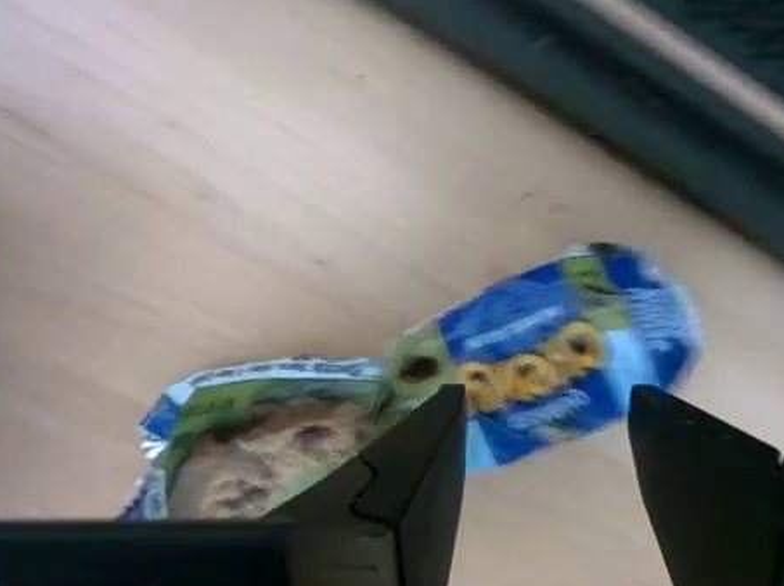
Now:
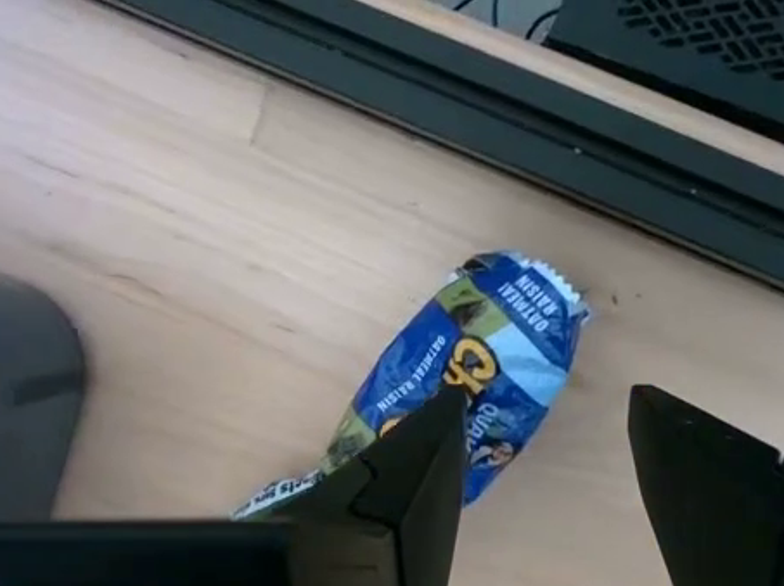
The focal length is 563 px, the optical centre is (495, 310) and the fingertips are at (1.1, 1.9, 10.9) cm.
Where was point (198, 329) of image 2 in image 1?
[99, 184]
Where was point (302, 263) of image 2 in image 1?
[229, 127]
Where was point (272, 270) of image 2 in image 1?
[192, 130]
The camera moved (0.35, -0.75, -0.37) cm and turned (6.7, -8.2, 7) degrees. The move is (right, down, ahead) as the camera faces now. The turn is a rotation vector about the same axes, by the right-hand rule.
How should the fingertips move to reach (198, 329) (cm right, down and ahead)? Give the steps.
Match in image 1: (99, 184)
Lens distortion: small
Corrected for the turn = (99, 184) rotated by (-6.7, 8.2, -7) degrees = (206, 299)
Parallax in y = 299 - 329 = -30 px
Pixels from centre = 299 - 310 = -11 px
Depth = (focal length * move down - pixels from centre * move ahead) / parallax = (563 * (-0.75) - (-11) * (-0.37)) / (-30) = (-422.25 - 4.07) / (-30) = -426.32 / (-30) = 14.2 cm
Right of the camera = (x - centre x) * depth / focal length = (198 - 495) * 14.2 / 563 = -7.5 cm
Down from the camera = (y - centre y) * depth / focal length = (329 - 310) * 14.2 / 563 = 0.5 cm
Offset = (right, down, depth) - fingertips = (-7.5, 0.5, 14.2) - (1.1, 1.9, 10.9) = (-8.6, -1.4, 3.3) cm
Between the fingers? no
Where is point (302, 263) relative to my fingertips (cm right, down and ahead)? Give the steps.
Match in image 1: (229, 127)
Lens distortion: small
Corrected for the turn = (229, 127) rotated by (-6.7, 8.2, -7) degrees = (313, 231)
Parallax in y = 231 - 263 = -32 px
Pixels from centre = 231 - 310 = -79 px
Depth = (focal length * move down - pixels from centre * move ahead) / parallax = (563 * (-0.75) - (-79) * (-0.37)) / (-32) = (-422.25 - 29.23) / (-32) = -451.48 / (-32) = 14.1 cm
Right of the camera = (x - centre x) * depth / focal length = (302 - 495) * 14.1 / 563 = -4.8 cm
Down from the camera = (y - centre y) * depth / focal length = (263 - 310) * 14.1 / 563 = -1.2 cm
Offset = (right, down, depth) - fingertips = (-4.8, -1.2, 14.1) - (1.1, 1.9, 10.9) = (-5.9, -3.1, 3.2) cm
Between the fingers? no
